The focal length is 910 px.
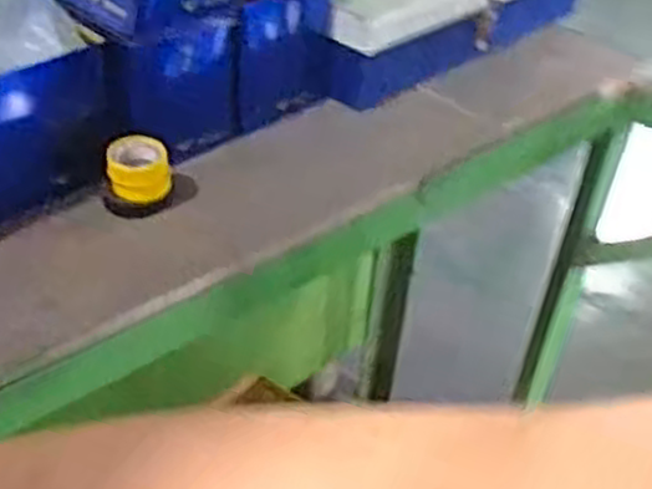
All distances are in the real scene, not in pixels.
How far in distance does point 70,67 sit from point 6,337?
0.847 feet

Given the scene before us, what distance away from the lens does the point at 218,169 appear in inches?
36.32

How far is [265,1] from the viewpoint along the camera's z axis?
955 mm

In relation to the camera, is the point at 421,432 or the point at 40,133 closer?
the point at 421,432

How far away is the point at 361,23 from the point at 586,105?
302 millimetres

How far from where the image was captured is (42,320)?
0.741 meters

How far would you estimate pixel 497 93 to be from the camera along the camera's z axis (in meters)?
1.129

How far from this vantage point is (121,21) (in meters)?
0.848

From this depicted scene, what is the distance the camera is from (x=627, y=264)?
47.95 inches

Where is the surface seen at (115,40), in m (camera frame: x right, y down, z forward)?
(-0.197, -0.185, 0.841)

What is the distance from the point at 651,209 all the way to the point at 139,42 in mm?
681

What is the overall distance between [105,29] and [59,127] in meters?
0.099

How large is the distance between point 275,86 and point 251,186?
13.3cm

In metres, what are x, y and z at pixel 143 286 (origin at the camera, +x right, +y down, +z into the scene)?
(-0.163, 0.038, 0.790)

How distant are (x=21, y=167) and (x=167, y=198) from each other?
13.8 cm

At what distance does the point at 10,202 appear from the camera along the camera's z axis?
2.747 feet

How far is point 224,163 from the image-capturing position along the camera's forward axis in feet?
3.059

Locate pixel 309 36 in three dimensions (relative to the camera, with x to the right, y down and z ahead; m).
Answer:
(-0.024, -0.219, 1.010)

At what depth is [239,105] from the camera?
969 mm
